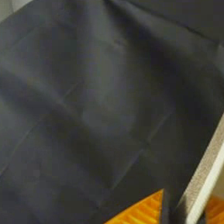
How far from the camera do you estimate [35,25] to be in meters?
0.86

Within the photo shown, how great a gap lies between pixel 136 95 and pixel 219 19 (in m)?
0.42

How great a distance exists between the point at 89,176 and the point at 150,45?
1.807ft

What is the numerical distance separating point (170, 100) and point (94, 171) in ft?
1.19

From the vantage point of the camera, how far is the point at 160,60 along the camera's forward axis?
862 millimetres

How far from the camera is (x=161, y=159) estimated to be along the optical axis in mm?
771

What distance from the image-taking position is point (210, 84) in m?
0.85

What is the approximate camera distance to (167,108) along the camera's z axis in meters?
0.82

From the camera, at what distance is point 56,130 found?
75.8 cm

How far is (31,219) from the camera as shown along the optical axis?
0.67 meters

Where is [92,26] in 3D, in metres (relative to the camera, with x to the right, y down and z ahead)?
(-0.084, -0.349, 0.877)

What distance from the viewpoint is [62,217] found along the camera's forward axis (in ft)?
2.23

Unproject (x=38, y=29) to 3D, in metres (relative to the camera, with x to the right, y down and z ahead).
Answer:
(-0.284, -0.329, 0.856)

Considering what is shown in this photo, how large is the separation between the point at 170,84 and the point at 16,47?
0.56 m

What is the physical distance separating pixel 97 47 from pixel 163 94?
29.3 centimetres

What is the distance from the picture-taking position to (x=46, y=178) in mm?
710

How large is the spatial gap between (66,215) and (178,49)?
0.75 meters

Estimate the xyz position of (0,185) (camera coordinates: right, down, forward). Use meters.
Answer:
(-0.352, 0.246, 0.689)
